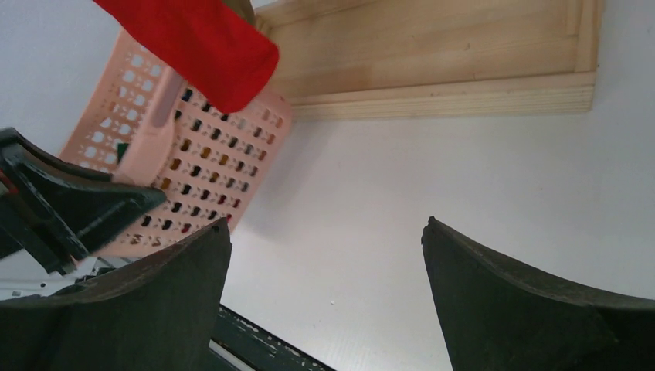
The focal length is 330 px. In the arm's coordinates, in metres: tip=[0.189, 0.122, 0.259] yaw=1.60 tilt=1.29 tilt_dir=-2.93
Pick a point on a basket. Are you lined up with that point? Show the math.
Basket: at (219, 152)
Going straight down, the gripper lands at: (458, 271)
Gap right in the picture ≈ -0.187 m
Gap up in the picture ≈ 0.118 m
Picture right, in the arm's axes = (cos(yaw), sin(yaw)) = (cos(1.60), sin(1.60)) = (-0.029, 1.000)
Picture up, in the arm's axes = (-sin(yaw), cos(yaw)) = (-1.000, -0.029)
Move = gap right * picture right + gap up * picture up = -0.187 * (-0.029, 1.000) + 0.118 * (-1.000, -0.029) = (-0.113, -0.190) m
Goal = tip + move = (0.189, 0.122) + (-0.113, -0.190) = (0.076, -0.068) m
Distance to move = sqrt((-0.113)^2 + (-0.190)^2) = 0.221 m
Lined up (within 0.02 m)? 0.221 >= 0.02, so no
